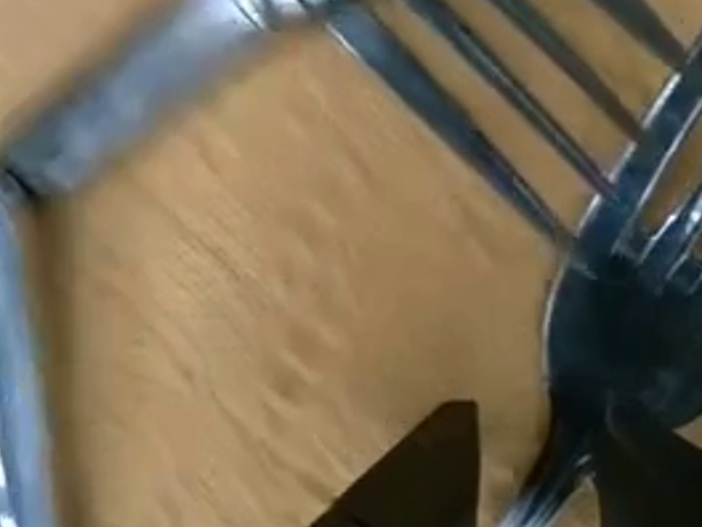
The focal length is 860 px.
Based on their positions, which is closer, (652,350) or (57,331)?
(652,350)

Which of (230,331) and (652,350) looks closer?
(652,350)

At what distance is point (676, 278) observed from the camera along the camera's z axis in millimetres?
98

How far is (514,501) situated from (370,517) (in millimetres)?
45

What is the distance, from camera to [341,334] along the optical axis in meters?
0.118

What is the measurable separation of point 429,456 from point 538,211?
0.034 metres

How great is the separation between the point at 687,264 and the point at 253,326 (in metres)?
0.060

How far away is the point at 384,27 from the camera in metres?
0.107

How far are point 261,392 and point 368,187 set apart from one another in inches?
1.36

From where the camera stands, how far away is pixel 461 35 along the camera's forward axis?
0.104 m

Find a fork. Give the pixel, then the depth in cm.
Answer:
(650,344), 10.1 cm

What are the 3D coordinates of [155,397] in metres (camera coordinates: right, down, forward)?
(-0.029, 0.020, 0.133)

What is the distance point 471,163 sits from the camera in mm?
106

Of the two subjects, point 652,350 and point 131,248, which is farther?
point 131,248

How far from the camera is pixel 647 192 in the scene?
0.098 meters

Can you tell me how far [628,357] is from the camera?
102mm

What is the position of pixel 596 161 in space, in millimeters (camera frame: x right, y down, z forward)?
(29, -12, 100)

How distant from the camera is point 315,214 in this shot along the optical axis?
0.116m
